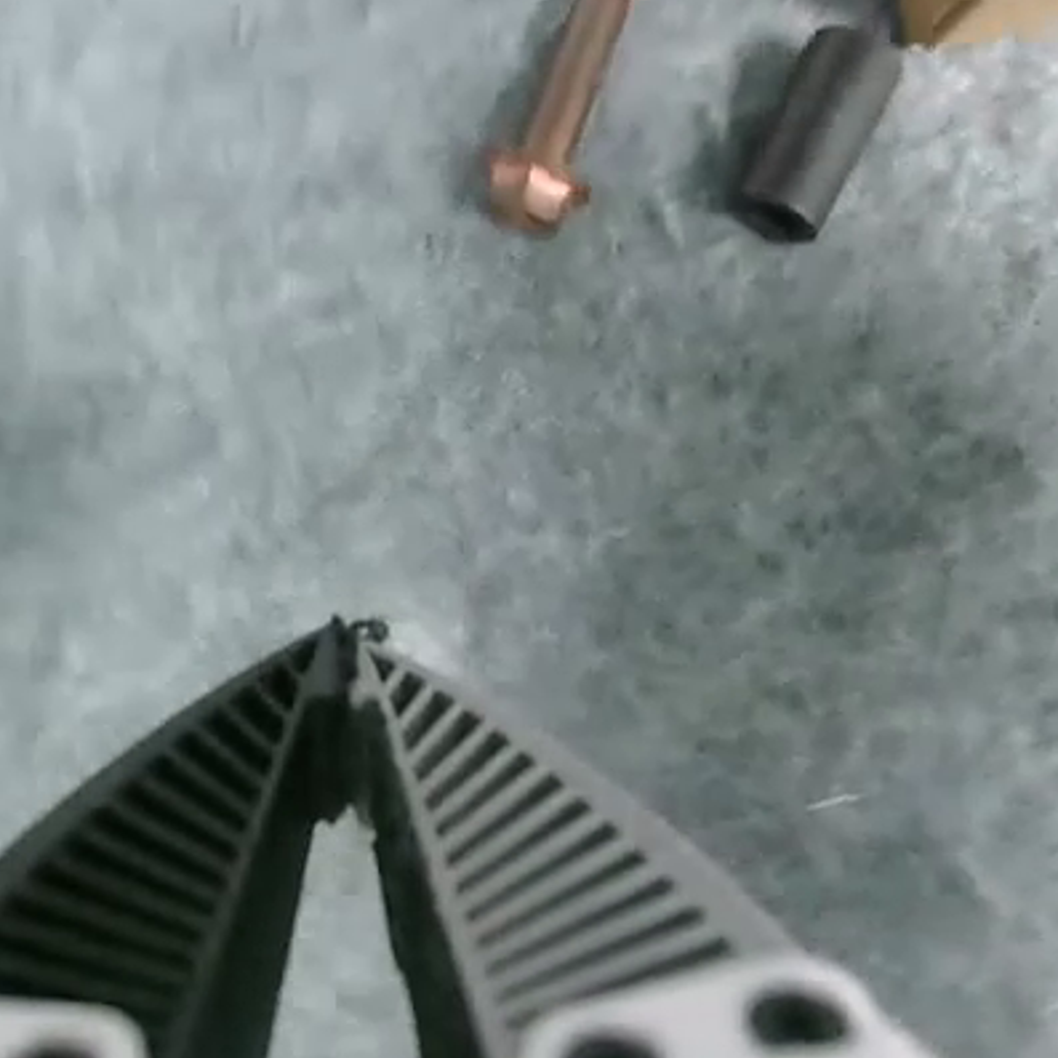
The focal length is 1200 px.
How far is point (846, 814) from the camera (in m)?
0.207
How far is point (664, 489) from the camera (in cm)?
21.6
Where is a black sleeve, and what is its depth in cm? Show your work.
Pixel: (811, 131)
Endpoints: (780, 110), (861, 151)
Span in pixels = √((861 - 780)² + (151 - 110)²) = 91 px
Actual span ≈ 1.5 cm
Depth = focal length × actual span / span in pixels = 1200 × 1.5 / 91 = 19.8 cm
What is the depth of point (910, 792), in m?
0.206
